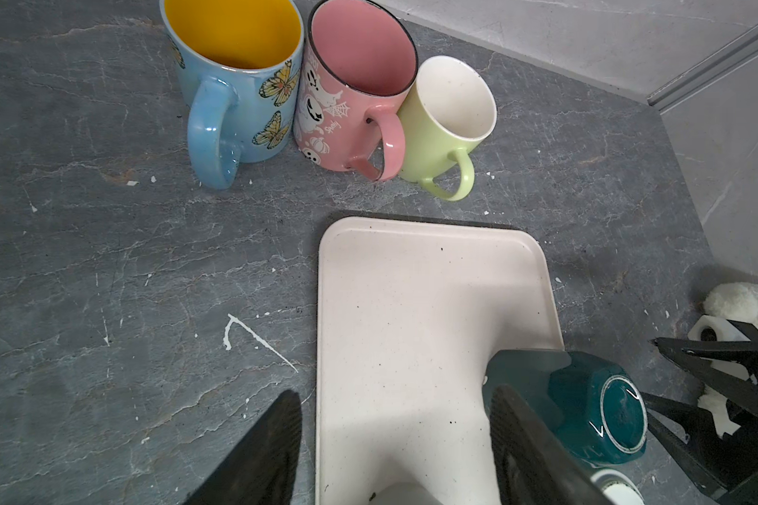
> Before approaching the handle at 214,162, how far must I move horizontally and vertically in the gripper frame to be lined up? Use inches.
4.8 in to the left / 1.1 in up
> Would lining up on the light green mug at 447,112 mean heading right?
Yep
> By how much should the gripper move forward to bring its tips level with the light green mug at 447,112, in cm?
28.3 cm
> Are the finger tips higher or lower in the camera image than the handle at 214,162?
Lower
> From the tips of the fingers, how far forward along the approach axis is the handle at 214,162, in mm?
146 mm
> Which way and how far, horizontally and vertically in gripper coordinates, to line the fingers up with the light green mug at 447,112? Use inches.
2.0 in to the right / 1.5 in up
